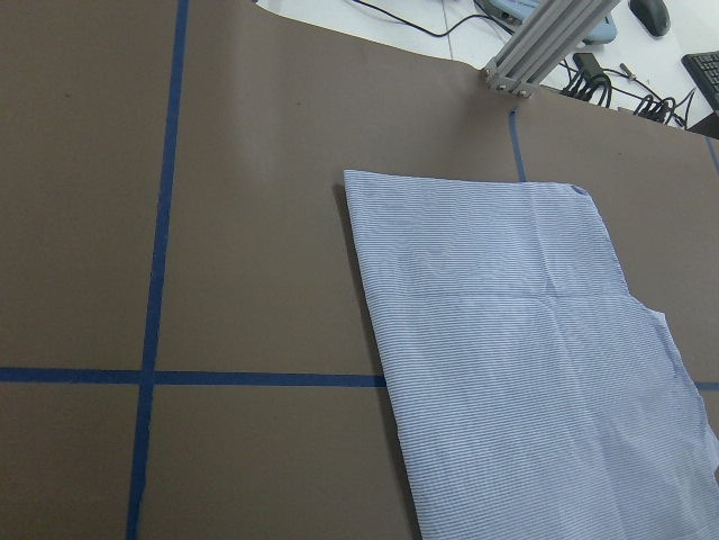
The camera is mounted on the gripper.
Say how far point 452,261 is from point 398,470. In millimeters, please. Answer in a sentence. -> The distance separating point 452,261 and point 398,470 is roughly 210 mm.
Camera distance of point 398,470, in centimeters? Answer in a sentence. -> From the viewpoint of this photo, point 398,470 is 43.1 cm away.
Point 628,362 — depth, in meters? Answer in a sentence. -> The depth of point 628,362 is 0.566 m.
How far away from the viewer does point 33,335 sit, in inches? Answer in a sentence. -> The depth of point 33,335 is 14.4 in.
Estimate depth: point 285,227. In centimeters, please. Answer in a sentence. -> The distance from the camera to point 285,227 is 47.6 cm.
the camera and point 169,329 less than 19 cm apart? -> no
